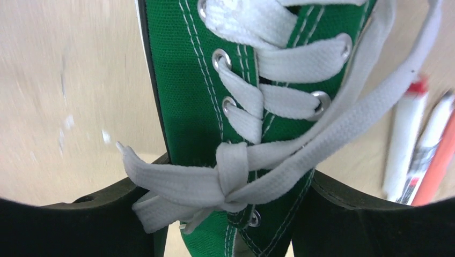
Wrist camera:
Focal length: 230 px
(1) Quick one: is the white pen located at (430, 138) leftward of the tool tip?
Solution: No.
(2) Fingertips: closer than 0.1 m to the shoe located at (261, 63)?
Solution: Yes.
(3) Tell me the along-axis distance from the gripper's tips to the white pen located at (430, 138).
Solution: About 6 mm along the axis.
